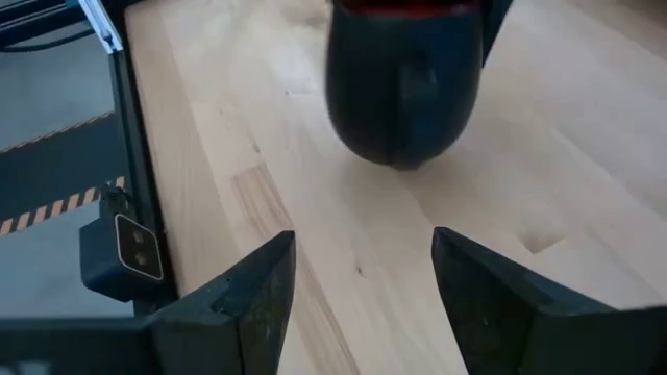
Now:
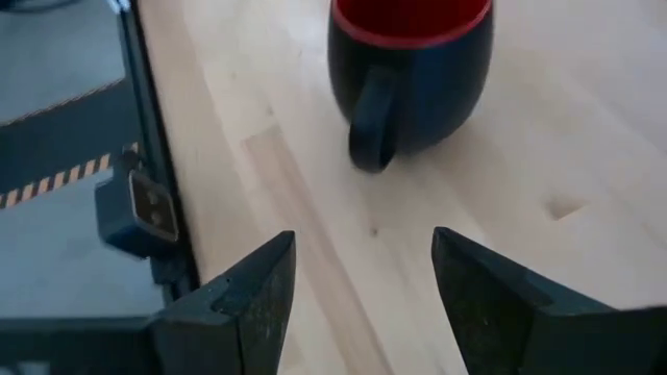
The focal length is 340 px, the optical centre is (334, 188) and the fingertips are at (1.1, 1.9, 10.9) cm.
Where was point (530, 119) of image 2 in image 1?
[506, 153]
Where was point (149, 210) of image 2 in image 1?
[134, 251]
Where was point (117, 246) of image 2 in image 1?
[98, 290]
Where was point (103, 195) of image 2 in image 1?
[87, 234]
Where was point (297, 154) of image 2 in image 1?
[282, 191]
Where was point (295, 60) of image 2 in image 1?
[283, 99]
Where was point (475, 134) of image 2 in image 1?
[455, 166]
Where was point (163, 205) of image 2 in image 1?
[148, 246]
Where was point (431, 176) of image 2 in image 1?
[412, 202]
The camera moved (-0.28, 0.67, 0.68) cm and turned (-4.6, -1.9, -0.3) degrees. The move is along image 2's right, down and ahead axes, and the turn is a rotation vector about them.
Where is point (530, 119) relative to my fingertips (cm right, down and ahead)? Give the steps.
Same point in image 1: (506, 153)
Lens distortion: small
With the camera's turn undone = (506, 153) rotated by (4.6, 1.9, 0.3) degrees = (523, 125)
Shift in x = 523 - 530 = -7 px, too small to triangulate
Estimated depth ≈ 26.3 cm
Right of the camera ≈ 15.3 cm
Down from the camera ≈ -5.4 cm
Offset = (right, down, depth) - fingertips = (15.3, -5.4, 26.3) - (1.1, 1.9, 10.9) = (14.2, -7.3, 15.4) cm
Between the fingers? no
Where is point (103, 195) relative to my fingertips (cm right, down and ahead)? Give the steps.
Same point in image 1: (87, 234)
Lens distortion: small
With the camera's turn undone = (87, 234) rotated by (4.6, 1.9, 0.3) degrees = (105, 204)
Shift in y = 204 - 195 = 9 px, too small to triangulate
Estimated depth ≈ 21.5 cm
Right of the camera ≈ -14.8 cm
Down from the camera ≈ 0.4 cm
Offset = (right, down, depth) - fingertips = (-14.8, 0.4, 21.5) - (1.1, 1.9, 10.9) = (-15.9, -1.5, 10.6) cm
Between the fingers? no
